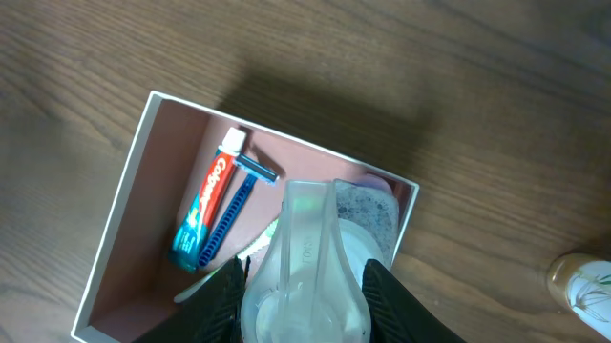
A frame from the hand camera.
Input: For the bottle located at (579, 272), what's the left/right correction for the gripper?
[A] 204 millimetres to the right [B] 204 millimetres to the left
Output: A
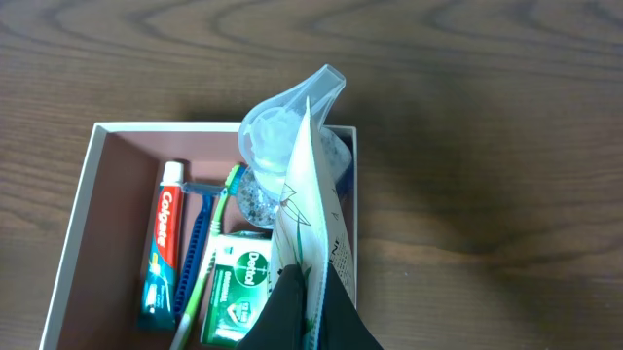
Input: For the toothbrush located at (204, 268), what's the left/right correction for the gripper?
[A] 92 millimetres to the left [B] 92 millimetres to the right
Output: A
